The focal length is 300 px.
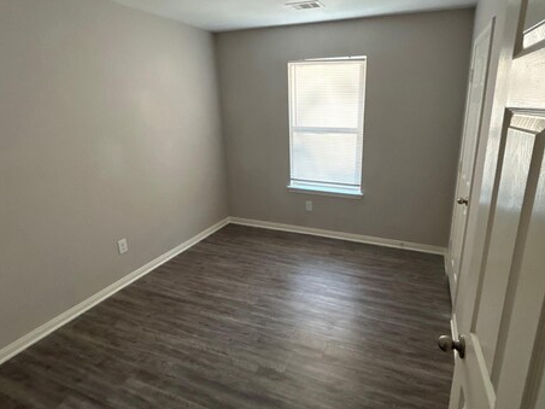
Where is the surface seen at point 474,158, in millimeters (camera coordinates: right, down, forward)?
(1348, -308, 1856)

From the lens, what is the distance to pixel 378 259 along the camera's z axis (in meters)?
3.07

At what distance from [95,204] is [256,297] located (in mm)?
1497

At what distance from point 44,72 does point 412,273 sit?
10.8ft

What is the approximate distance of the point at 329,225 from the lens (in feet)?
11.9

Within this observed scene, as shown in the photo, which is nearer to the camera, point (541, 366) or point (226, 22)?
point (541, 366)

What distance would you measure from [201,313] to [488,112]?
2.42m

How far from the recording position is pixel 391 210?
3.22 metres

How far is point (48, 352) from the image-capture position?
2231 mm

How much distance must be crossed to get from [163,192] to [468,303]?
2893 millimetres

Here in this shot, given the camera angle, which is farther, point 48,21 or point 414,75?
point 414,75

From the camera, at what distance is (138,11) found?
2629 millimetres

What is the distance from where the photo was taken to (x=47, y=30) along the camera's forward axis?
2.11 m

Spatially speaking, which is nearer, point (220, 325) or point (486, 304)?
point (486, 304)

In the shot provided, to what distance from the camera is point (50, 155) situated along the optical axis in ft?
7.38

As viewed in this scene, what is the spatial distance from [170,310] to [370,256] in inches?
76.9

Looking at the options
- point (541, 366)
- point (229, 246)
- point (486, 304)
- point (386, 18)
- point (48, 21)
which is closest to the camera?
point (541, 366)

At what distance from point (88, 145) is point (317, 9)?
85.3 inches

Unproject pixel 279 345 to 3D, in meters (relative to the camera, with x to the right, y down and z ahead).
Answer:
(0.06, 0.93, 2.09)

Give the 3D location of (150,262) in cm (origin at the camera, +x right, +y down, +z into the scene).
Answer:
(-117, 55, 318)

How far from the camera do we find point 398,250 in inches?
127

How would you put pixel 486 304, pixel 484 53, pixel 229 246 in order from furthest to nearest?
pixel 229 246 > pixel 484 53 > pixel 486 304

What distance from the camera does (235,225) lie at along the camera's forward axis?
4148 mm
